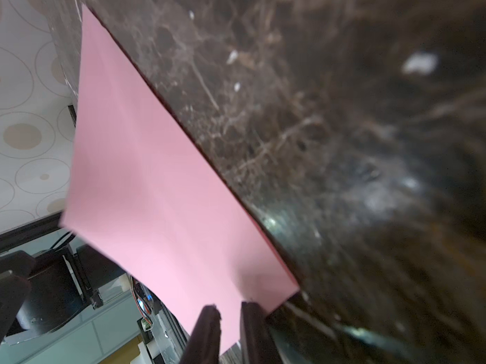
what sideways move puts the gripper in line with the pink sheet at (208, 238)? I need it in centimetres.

Left by 0.9 centimeters

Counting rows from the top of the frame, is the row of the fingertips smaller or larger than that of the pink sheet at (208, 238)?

Larger

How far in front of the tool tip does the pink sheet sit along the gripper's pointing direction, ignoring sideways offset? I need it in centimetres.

Approximately 1.9 centimeters

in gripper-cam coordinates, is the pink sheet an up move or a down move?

Up

